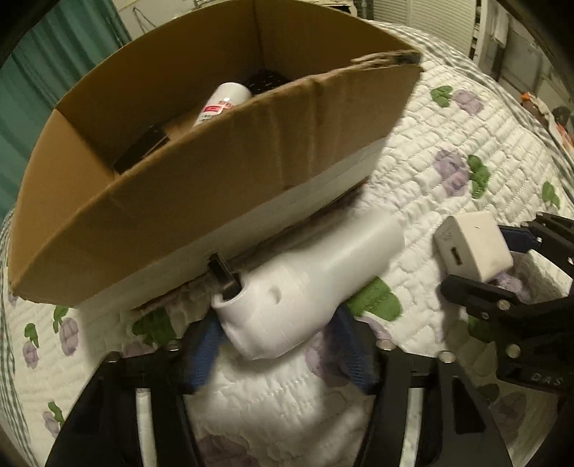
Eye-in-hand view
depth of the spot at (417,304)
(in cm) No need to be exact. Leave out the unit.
11
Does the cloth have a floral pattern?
Yes, the cloth is printed with flowers and leaves.
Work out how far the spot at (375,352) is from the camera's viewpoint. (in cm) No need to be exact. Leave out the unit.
7
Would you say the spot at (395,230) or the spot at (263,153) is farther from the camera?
spot at (395,230)
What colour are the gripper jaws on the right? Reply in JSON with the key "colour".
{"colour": "black"}
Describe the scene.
An open cardboard box with a few items inside rests on a quilted, flower-printed cloth. In front of it, a dark gripper is at a glossy white object. Another gripper on the right holds a small white and tan block.
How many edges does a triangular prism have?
Nine edges
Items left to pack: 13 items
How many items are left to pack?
13 items
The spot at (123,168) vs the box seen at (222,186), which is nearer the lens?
box seen at (222,186)
